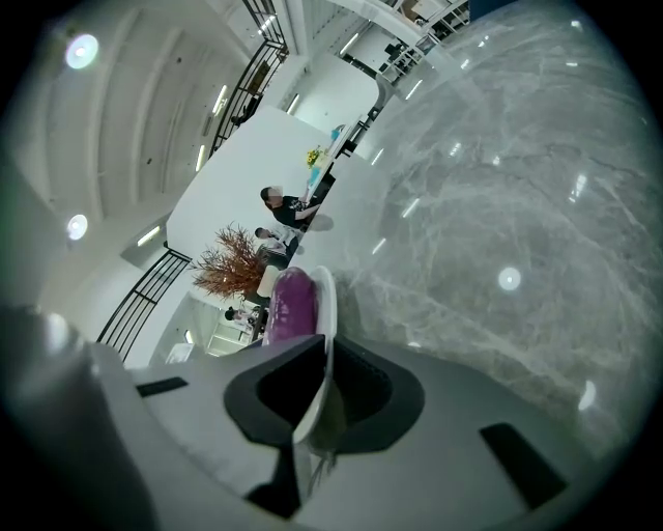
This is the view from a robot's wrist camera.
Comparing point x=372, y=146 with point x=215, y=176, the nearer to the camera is point x=372, y=146.
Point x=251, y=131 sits 2.08 m from the camera.
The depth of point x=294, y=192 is 2.74 m.
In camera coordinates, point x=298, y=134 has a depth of 2.17 m.
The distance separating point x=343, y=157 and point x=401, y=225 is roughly 2.62 m.
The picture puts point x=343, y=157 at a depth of 2.19 m.
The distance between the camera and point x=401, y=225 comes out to 0.13 m.
